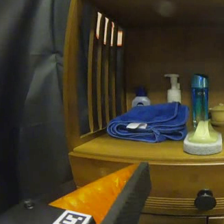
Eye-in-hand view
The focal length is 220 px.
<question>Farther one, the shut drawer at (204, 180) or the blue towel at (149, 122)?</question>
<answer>blue towel</answer>
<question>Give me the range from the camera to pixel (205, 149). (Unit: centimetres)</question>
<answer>40.0</answer>
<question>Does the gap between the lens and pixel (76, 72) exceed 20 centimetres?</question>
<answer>yes</answer>
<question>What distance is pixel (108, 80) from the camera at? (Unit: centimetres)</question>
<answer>68.1</answer>
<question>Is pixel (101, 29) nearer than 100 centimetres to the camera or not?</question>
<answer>yes</answer>
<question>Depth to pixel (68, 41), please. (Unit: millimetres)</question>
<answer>471</answer>
